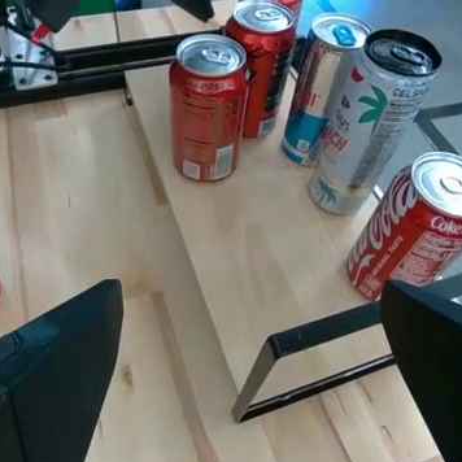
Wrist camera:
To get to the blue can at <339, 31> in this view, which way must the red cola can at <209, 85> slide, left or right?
right
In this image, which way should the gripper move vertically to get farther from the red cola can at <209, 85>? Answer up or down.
down
